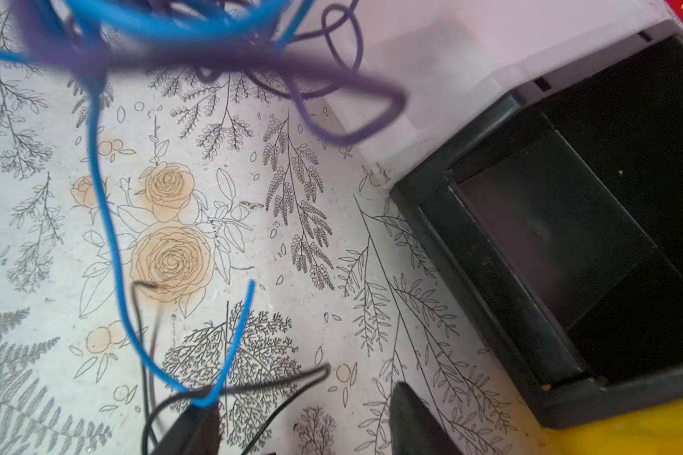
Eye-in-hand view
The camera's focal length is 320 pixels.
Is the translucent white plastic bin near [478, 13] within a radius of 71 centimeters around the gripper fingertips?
yes

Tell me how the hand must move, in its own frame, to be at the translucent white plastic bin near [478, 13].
right: 14.4 centimeters, up: 10.9 centimeters and forward: 24.0 centimeters

